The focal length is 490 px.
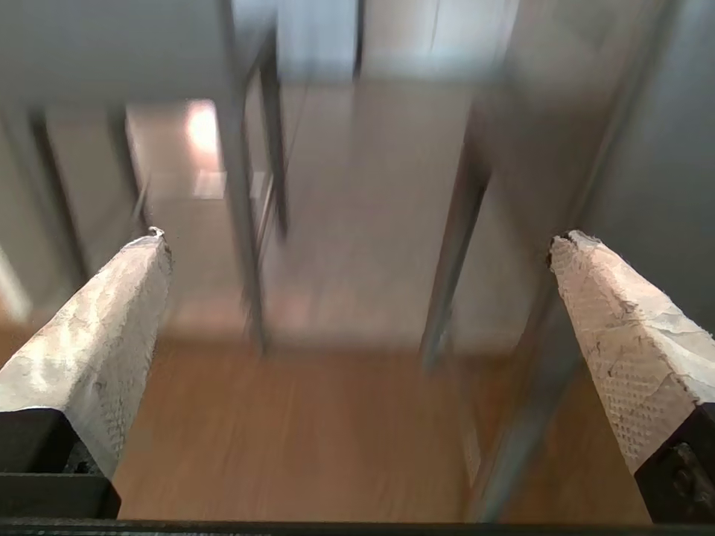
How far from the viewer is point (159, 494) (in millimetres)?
772

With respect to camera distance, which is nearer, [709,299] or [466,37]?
[709,299]

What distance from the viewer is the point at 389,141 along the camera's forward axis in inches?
70.92

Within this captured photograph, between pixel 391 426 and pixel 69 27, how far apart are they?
807mm

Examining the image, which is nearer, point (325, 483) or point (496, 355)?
point (325, 483)

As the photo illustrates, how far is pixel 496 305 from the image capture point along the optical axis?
1.17 m

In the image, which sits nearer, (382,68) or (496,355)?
(496,355)

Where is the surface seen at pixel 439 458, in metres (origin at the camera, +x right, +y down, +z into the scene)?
(0.144, 0.338, 0.863)

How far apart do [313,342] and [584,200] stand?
0.79m

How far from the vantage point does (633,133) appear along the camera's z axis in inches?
11.34

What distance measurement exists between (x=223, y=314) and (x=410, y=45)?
1.83 metres

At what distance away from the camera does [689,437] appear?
7.9 centimetres

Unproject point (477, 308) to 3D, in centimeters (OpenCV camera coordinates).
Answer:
(27.9, 9.5, 115.7)

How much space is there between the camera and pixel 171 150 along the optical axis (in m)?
1.70

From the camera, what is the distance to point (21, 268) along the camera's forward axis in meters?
1.00

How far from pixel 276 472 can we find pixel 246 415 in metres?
0.13

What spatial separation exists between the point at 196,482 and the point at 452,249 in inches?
22.88

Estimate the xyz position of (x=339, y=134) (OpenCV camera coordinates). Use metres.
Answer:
(-0.073, -0.504, 1.819)

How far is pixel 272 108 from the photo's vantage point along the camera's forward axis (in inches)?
41.80

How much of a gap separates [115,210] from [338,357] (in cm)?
86.3

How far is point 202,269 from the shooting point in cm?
121.0

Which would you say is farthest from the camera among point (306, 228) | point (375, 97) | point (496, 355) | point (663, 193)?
point (375, 97)

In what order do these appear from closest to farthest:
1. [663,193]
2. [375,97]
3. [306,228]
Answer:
[663,193] → [306,228] → [375,97]
